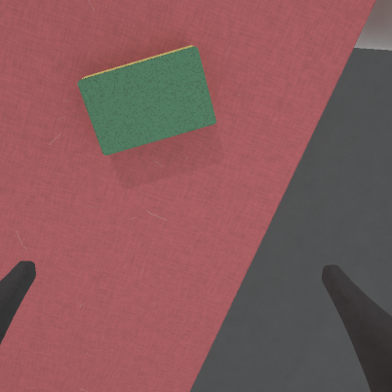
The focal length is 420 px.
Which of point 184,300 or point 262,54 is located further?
point 184,300

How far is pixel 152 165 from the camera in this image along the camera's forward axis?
0.384 m

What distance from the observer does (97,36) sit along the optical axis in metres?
0.339

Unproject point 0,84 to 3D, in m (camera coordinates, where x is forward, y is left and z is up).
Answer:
(0.345, 0.165, 0.094)

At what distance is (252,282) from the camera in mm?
1249

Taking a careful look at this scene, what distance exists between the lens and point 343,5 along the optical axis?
349 mm

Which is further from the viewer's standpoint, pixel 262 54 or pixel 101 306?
pixel 101 306

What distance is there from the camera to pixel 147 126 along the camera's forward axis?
0.336 meters

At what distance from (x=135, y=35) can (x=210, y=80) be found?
74mm

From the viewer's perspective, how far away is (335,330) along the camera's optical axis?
4.412ft

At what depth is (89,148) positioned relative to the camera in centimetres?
37.2

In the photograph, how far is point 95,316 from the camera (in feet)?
1.436

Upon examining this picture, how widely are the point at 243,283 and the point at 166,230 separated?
34.81 inches

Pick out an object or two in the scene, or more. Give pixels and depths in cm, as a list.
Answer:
- sponge (148, 100): 32.9 cm

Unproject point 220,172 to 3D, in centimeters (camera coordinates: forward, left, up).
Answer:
(39.3, -2.3, 2.3)

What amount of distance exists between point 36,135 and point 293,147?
0.233 m

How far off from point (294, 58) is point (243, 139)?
3.26 inches
